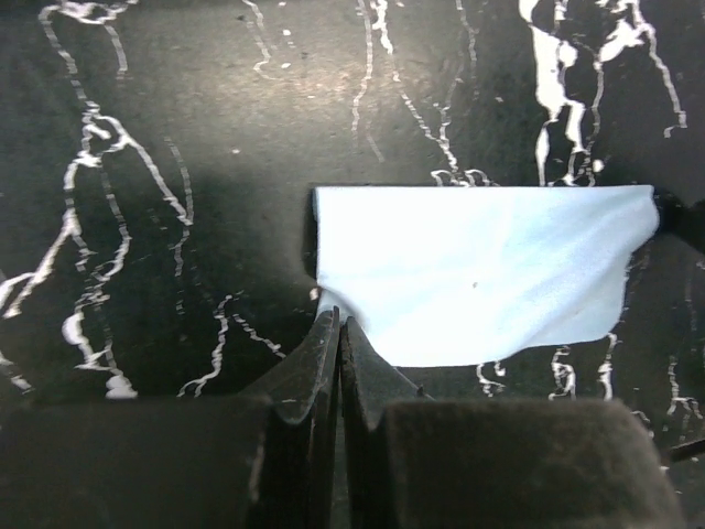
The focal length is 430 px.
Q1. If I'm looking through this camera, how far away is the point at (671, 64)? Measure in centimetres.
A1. I'd estimate 16.5 cm.

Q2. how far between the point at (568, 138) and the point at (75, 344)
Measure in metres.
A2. It comes to 0.184 m.

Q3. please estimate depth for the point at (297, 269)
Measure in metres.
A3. 0.145 m from the camera.

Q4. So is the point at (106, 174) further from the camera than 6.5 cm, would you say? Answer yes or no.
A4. yes

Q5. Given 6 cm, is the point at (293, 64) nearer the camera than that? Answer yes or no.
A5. no

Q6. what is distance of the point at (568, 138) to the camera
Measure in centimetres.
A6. About 16.1 cm.

